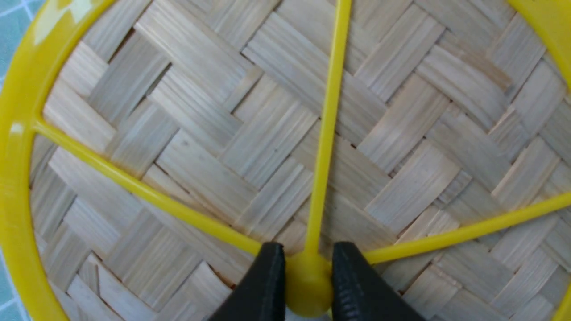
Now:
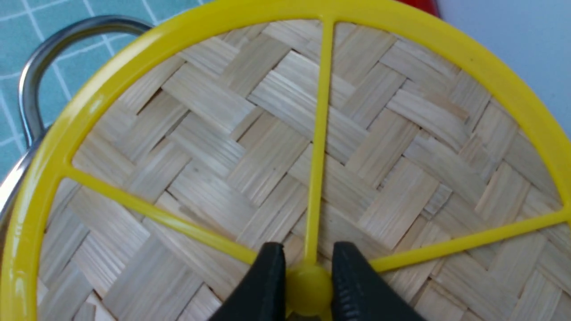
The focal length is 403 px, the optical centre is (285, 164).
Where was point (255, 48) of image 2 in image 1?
out of view
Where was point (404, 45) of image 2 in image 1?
out of view
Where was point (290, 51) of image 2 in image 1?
out of view
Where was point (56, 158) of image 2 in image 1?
moved
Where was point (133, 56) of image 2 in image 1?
out of view
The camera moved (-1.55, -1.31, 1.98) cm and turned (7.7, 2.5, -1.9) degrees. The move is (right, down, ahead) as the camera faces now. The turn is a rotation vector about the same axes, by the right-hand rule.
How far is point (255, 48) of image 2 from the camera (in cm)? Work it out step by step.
In image 1: out of view, so can't triangulate
Depth by eye ≈ 12.2 cm
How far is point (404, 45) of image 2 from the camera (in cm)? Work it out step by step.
In image 1: out of view, so can't triangulate
Depth by eye ≈ 12.2 cm
